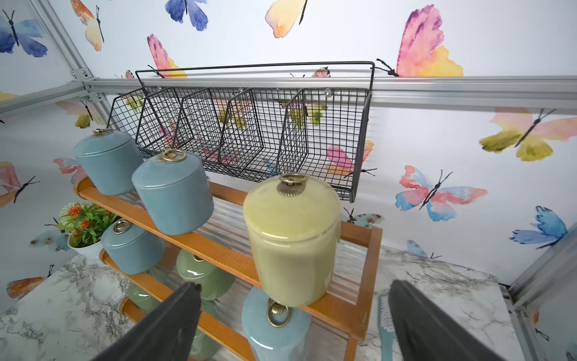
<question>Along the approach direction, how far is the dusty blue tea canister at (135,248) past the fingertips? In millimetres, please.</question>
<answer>192 millimetres.</answer>
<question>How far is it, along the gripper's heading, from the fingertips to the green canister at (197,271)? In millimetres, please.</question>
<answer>138 millimetres.</answer>
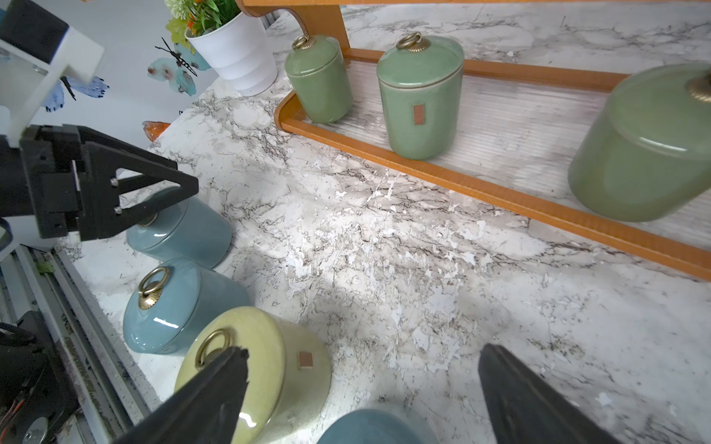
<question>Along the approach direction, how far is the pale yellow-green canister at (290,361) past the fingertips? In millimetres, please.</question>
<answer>41 millimetres.</answer>
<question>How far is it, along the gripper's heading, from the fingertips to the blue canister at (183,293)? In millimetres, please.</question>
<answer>94 millimetres.</answer>
